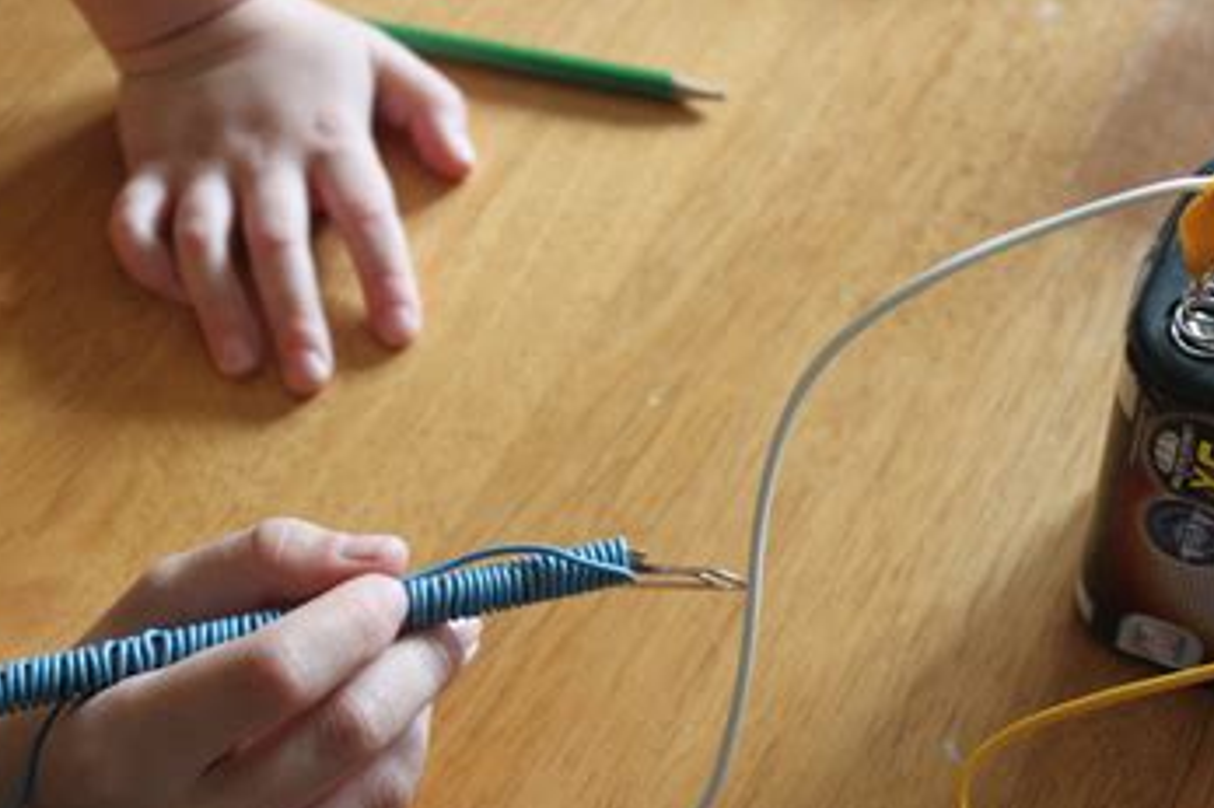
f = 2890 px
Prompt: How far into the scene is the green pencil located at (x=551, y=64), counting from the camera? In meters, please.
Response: 0.764 m

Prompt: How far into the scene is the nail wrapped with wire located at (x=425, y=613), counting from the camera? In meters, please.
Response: 0.592 m

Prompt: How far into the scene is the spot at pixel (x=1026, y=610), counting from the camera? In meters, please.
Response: 0.653 m

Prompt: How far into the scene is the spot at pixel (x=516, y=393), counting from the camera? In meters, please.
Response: 0.693 m

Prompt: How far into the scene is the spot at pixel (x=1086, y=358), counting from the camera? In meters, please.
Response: 0.694 m

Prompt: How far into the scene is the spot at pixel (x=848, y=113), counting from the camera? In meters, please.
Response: 0.752 m

